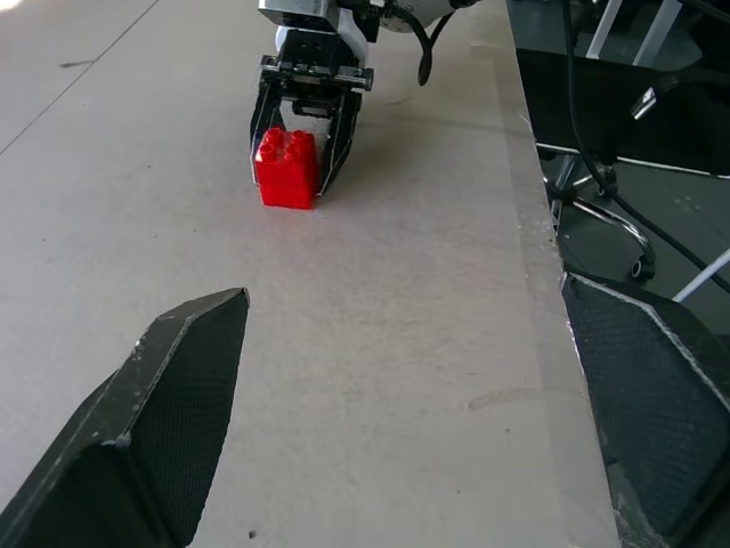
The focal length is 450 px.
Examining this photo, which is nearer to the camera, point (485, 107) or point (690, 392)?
point (690, 392)

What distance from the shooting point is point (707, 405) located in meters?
0.060

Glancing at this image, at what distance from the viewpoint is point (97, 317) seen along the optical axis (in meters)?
0.238

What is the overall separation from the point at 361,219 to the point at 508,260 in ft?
0.306

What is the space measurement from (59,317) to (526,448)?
0.243m

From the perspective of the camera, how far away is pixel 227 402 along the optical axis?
8.8 centimetres

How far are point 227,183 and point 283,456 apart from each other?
0.192 m

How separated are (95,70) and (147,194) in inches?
7.74

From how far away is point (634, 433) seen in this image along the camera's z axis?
0.075 meters

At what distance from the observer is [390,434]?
7.83 inches

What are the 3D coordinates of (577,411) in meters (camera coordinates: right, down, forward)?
(0.098, 0.063, 0.206)

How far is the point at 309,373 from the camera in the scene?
218mm

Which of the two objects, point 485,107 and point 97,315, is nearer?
point 97,315

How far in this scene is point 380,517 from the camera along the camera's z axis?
17.7cm

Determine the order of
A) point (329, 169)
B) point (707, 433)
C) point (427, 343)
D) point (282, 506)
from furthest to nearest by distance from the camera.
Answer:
point (329, 169)
point (427, 343)
point (282, 506)
point (707, 433)

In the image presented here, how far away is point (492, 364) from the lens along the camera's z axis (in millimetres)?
221

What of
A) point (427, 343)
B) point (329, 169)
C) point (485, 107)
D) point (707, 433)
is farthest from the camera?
point (485, 107)

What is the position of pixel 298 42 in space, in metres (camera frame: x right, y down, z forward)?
(-0.042, -0.146, 0.279)

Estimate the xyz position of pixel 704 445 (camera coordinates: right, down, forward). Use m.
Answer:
(0.046, 0.023, 0.061)

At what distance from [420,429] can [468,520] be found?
4.0 cm

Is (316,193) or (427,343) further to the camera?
(316,193)

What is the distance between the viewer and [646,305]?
0.241 ft

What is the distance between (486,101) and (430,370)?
0.842 feet
